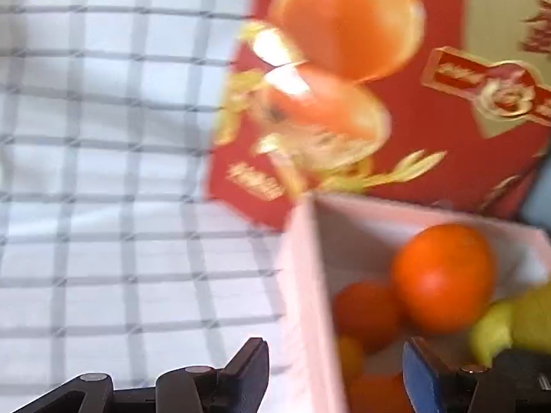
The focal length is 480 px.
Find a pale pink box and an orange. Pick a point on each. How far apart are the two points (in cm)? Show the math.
Pale pink box: at (340, 239), depth ~ 31.4 cm
Orange: at (444, 270), depth ~ 27.5 cm
Offset across the image ~ 6.3 cm
Depth offset = 31.4 - 27.5 = 3.9 cm
Distance = sqrt(offset across the image**2 + depth offset**2) = sqrt(6.3**2 + 3.9**2) = 7.4 cm
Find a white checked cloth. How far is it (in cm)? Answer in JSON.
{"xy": [18, 227], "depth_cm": 27.2}
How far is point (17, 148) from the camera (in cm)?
25.9
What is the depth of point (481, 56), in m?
0.272
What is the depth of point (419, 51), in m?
0.268
